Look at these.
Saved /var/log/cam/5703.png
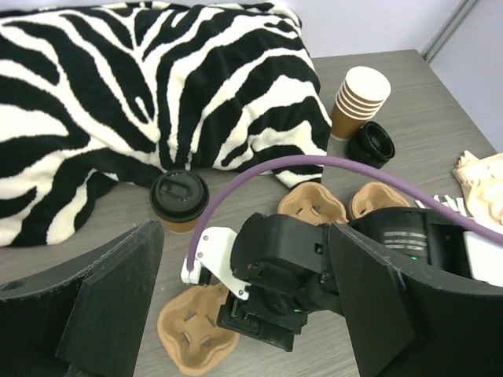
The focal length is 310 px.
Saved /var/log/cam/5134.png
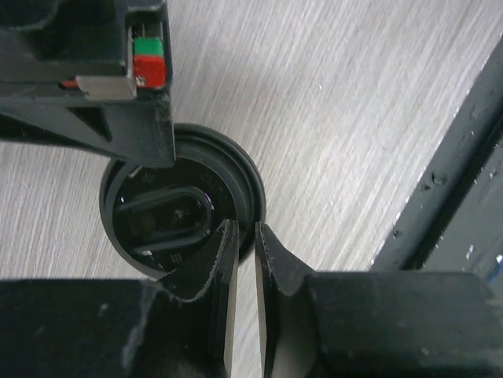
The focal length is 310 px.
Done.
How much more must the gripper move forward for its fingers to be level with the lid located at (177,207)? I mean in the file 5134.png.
1 centimetre.

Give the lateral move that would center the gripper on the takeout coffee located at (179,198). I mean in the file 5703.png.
Left by 10 centimetres.

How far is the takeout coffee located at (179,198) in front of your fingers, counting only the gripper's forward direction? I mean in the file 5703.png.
20 centimetres.

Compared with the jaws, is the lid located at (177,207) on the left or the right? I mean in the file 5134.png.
Left.

